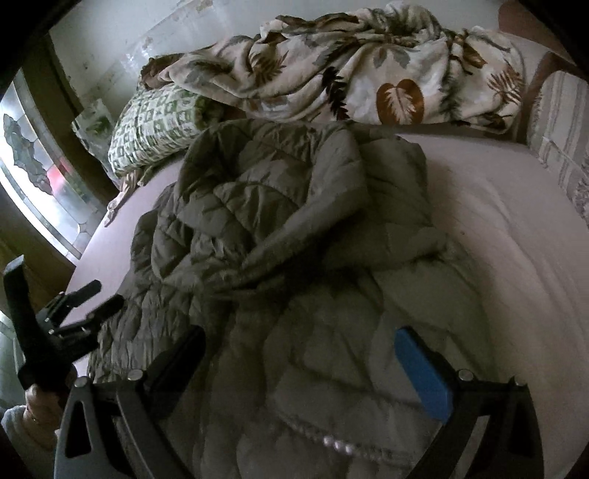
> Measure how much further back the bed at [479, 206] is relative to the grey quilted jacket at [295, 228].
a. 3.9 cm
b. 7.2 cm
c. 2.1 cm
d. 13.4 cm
b
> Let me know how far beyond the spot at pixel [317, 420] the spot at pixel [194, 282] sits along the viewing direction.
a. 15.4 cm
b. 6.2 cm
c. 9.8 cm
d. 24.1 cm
b
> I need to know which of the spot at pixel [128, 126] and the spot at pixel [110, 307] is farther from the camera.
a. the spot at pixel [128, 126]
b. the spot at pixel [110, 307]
a
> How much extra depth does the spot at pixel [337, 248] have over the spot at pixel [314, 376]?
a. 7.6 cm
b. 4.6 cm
b
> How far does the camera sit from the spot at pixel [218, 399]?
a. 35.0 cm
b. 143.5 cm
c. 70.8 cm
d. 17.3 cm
d
